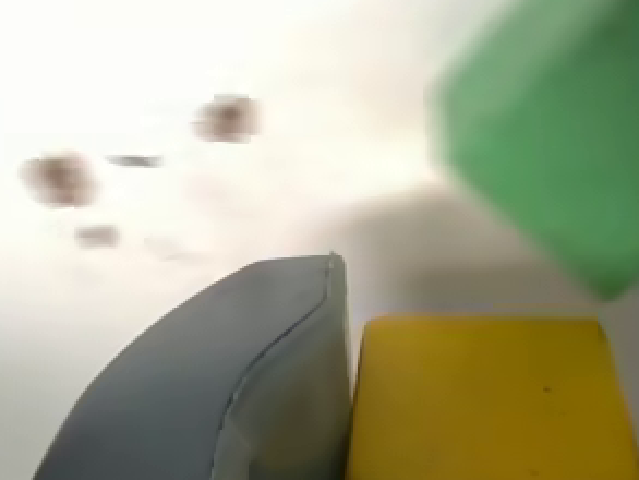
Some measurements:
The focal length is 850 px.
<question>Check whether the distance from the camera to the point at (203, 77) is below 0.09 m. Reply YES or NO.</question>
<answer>NO</answer>
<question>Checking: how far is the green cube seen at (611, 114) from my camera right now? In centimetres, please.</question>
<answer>13.4 cm</answer>
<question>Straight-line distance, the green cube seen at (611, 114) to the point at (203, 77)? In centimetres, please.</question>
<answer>8.1 cm</answer>
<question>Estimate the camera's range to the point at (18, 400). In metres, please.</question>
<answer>0.216 m</answer>
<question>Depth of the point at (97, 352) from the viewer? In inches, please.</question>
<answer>8.2 in</answer>
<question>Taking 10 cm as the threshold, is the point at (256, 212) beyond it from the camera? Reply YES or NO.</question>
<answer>YES</answer>
